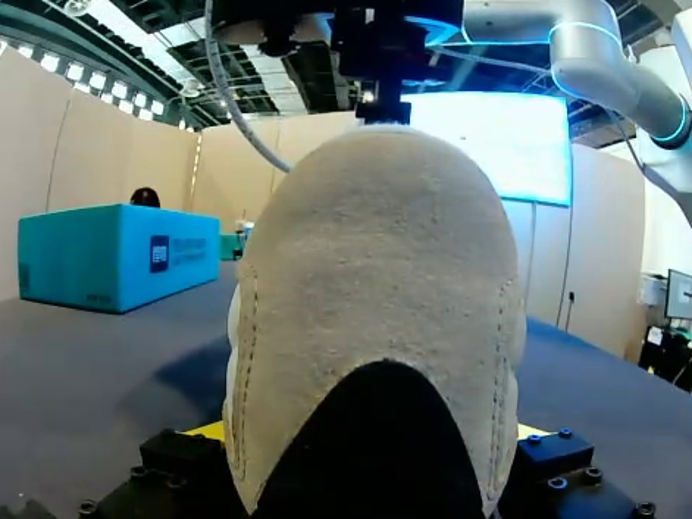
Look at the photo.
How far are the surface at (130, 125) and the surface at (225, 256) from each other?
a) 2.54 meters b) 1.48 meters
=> b
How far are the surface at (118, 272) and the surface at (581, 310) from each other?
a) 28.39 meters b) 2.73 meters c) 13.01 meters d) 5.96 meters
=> b
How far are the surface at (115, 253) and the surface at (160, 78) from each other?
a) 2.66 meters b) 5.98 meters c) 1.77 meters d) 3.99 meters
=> b
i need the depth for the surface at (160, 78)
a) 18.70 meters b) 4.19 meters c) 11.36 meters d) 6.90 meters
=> b
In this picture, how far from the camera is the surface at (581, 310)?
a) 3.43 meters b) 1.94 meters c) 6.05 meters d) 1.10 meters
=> b
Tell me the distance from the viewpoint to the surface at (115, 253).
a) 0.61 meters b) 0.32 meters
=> b
